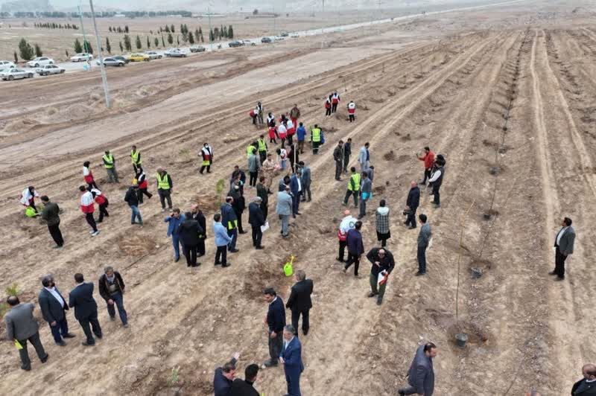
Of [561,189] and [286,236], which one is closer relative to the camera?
[286,236]

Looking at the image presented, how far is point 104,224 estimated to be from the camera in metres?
14.2

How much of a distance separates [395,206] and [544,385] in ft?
27.5

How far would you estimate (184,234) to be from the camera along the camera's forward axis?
35.6 feet

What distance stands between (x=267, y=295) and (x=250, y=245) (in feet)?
17.8

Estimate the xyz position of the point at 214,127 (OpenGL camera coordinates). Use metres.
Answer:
(-5.17, 4.38, -25.78)

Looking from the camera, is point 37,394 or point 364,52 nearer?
point 37,394

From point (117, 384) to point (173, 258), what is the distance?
4.56 metres

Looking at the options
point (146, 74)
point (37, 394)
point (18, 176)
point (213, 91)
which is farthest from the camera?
point (146, 74)

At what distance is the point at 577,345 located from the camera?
884 cm

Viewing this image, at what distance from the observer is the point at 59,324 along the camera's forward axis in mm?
8758

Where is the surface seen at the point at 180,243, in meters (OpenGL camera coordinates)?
(-3.25, -1.25, -11.47)

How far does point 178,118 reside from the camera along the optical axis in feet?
94.6

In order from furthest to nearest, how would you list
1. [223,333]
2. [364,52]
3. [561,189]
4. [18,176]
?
[364,52] → [18,176] → [561,189] → [223,333]

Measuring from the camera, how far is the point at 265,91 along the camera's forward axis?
3641 centimetres

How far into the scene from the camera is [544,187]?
16.4 metres

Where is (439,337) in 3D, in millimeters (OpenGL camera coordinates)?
(3180, -3147, -9328)

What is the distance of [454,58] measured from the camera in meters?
46.3

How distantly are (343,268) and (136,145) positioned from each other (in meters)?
15.8

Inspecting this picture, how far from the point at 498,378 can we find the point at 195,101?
30734mm

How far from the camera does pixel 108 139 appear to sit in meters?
24.5

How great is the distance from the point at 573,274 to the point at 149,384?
10.9 meters

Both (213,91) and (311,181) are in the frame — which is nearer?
(311,181)
